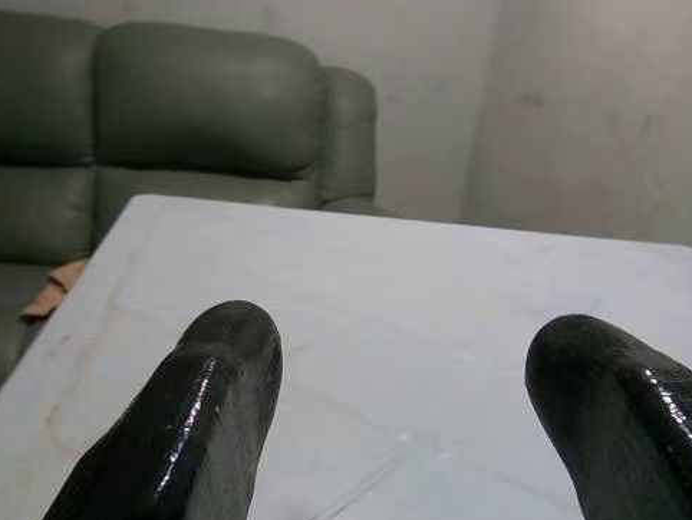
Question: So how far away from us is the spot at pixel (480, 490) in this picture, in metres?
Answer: About 0.285 m.

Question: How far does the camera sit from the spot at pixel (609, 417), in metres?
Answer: Close to 0.075 m.

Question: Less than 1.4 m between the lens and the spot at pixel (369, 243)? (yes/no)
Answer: Yes.

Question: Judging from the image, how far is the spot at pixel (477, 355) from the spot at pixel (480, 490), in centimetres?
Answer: I get 15.0 cm.

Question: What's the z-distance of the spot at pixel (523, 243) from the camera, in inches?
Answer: It's about 33.2 in away.

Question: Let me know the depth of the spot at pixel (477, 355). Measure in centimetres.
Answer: It's 42.5 cm away.

